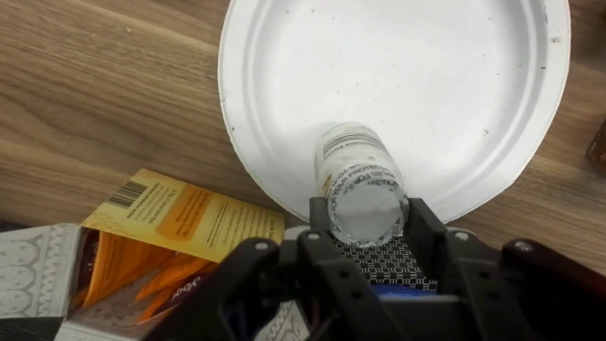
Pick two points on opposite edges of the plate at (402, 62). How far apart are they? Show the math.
Physical size ≈ 21.5 cm
Opposite edges: (222, 111), (556, 111)
Apparent size = 556 − 222 = 334 px
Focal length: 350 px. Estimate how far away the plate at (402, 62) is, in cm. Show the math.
Distance = focal length × physical size ÷ apparent size = 350 × 21.5 ÷ 334 = 22.5 cm
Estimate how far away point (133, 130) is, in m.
0.242
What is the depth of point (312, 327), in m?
0.107
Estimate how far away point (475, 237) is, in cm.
12.7
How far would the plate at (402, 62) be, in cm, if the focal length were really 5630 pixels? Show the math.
Distance = focal length × physical size ÷ apparent size = 5630 × 21.5 ÷ 334 = 362.4 cm
